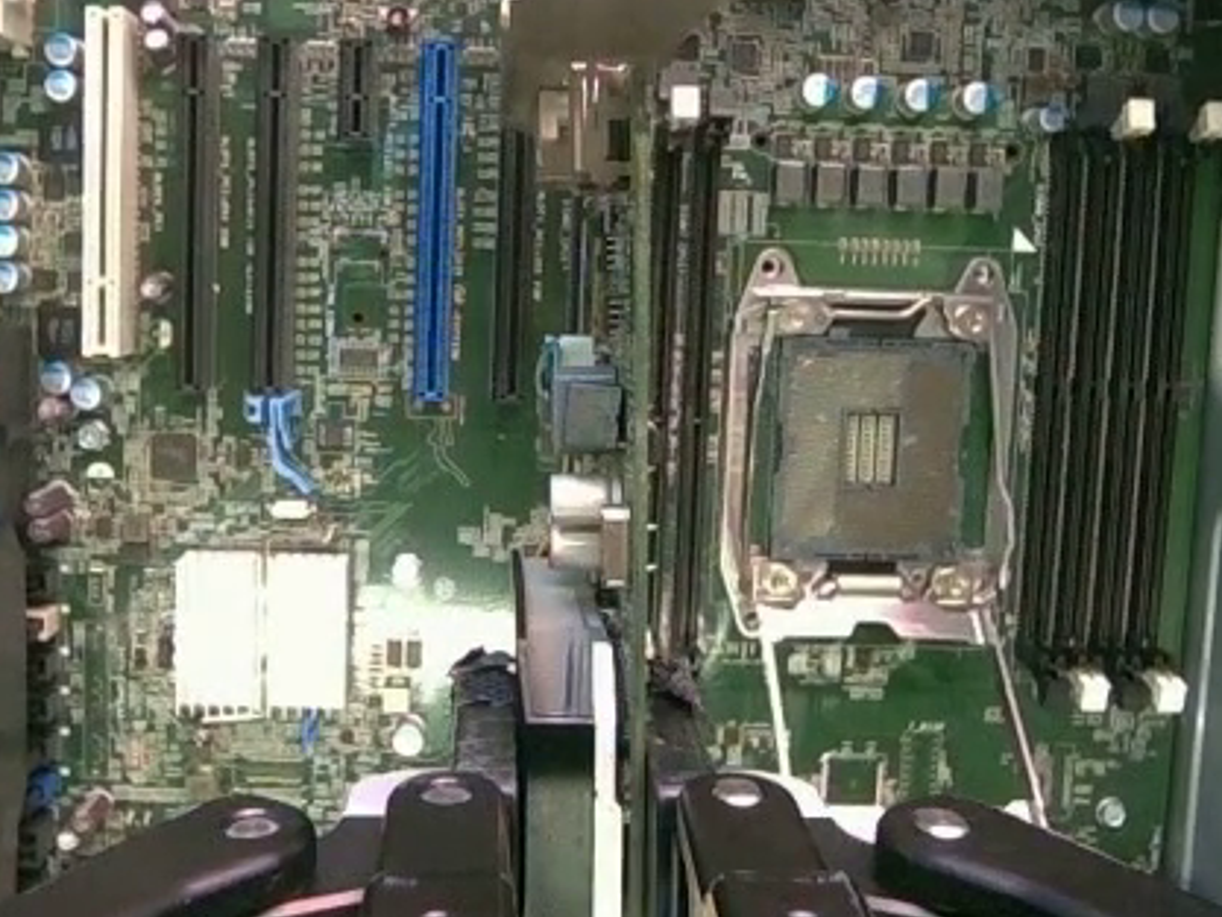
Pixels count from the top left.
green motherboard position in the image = (335, 364)
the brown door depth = can't see any brown door
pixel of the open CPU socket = (865, 437)
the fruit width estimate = not in view
